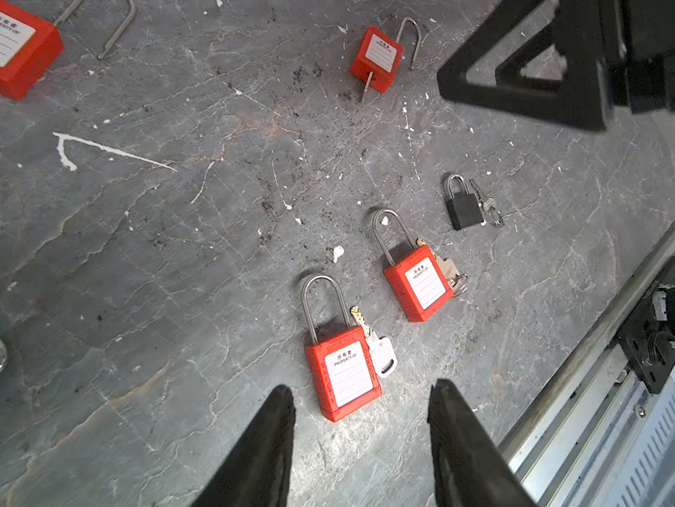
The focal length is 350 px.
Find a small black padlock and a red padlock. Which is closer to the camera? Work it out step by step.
Small black padlock: pixel (463, 205), depth ≈ 33.3 cm
Red padlock: pixel (417, 281), depth ≈ 27.5 cm
Comparison: 27.5 < 33.3
Answer: red padlock
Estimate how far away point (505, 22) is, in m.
0.150
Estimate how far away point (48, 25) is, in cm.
21.4
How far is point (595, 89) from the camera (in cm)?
12.8
